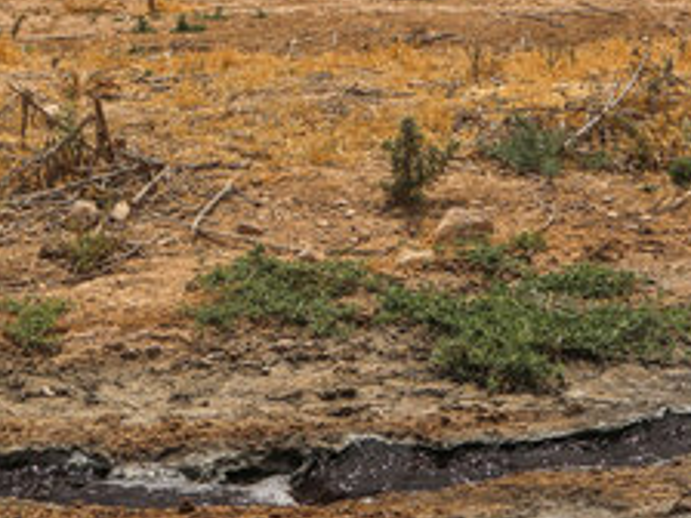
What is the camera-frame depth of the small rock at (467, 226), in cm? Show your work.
Edge pixels: (433, 229), (494, 229)
True size parallel to the image plane ≈ 30.1 cm
Apparent size = 494 − 433 = 61 px
Focal length ≈ 1300 px
Distance from the camera = focal length × true size / apparent size = 1300 × 30.1 / 61 = 641.5 cm
